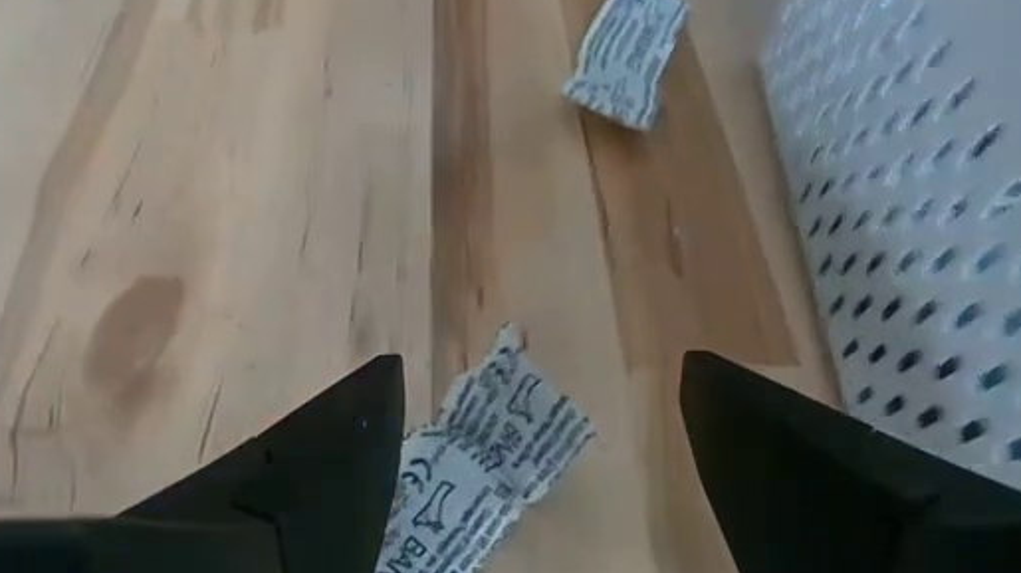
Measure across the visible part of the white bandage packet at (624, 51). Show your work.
Physical span ≈ 2.7 cm
Edges: (586, 38), (665, 65)
Apparent span = √((665 - 586)² + (65 - 38)²) = 83 px
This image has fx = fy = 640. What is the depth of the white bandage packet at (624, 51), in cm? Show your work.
Depth = focal length × physical span / apparent span = 640 × 2.7 / 83 = 20.8 cm
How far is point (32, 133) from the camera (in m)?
0.169
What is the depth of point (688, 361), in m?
0.104
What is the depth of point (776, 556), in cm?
7.8
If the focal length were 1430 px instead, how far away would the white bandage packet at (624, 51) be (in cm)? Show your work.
Depth = focal length × physical span / apparent span = 1430 × 2.7 / 83 = 46.5 cm
